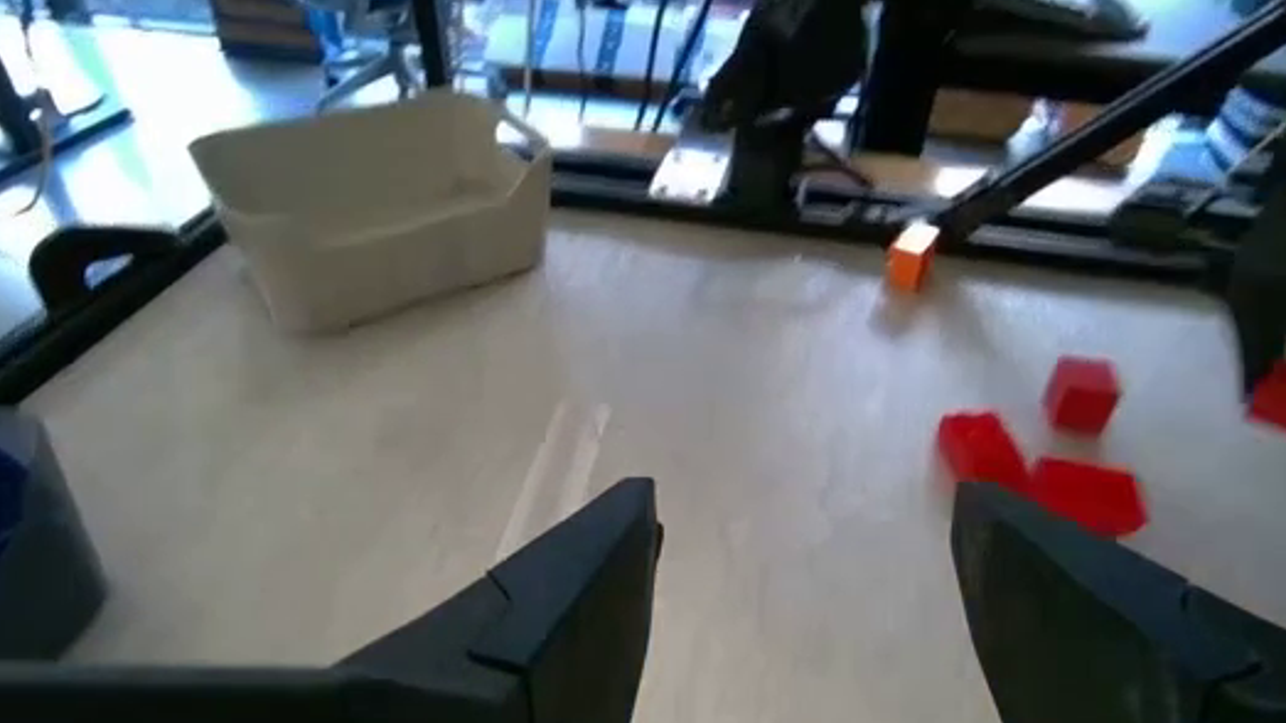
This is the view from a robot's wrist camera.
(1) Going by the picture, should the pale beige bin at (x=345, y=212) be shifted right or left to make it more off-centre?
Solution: left
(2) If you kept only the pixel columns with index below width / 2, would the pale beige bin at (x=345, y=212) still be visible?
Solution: yes
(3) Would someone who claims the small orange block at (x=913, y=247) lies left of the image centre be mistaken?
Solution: yes
